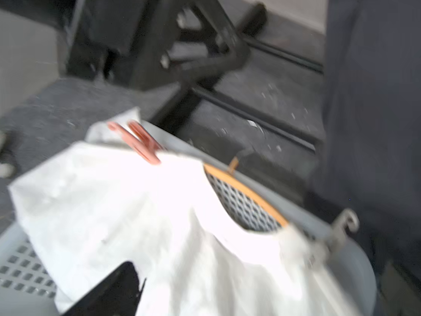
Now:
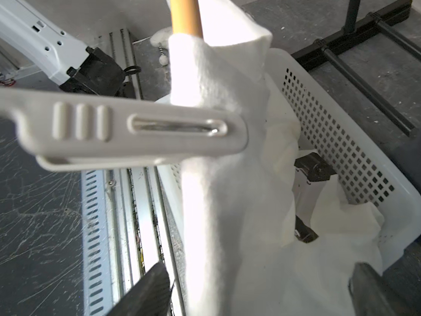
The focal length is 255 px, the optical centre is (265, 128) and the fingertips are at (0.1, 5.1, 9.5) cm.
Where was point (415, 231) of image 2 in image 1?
[371, 288]
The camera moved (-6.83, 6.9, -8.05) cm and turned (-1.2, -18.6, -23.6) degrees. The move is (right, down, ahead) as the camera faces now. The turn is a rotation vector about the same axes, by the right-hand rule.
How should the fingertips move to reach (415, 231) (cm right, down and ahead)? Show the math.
In image 1: (371, 288)
Lens distortion: small
With the camera's turn undone = (371, 288) rotated by (1.2, 18.6, 23.6) degrees = (390, 357)
Parallax in y = 357 - 231 = 126 px
Pixels from centre = 357 - 128 = 229 px
Depth = (focal length * move down - pixels from centre * move ahead) / parallax = (255 * 6.9 - 229 * (-8.05)) / 126 = (1759.5 - (-1843.45)) / 126 = 3602.95 / 126 = 28.6 cm
Right of the camera: about 16.9 cm
Down from the camera: about 10.8 cm
From the fingertips = (right, down, depth) - fingertips = (16.9, 10.8, 28.6) - (0.1, 5.1, 9.5) = (16.8, 5.7, 19.1) cm
Would closing now pinch that exact spot? no
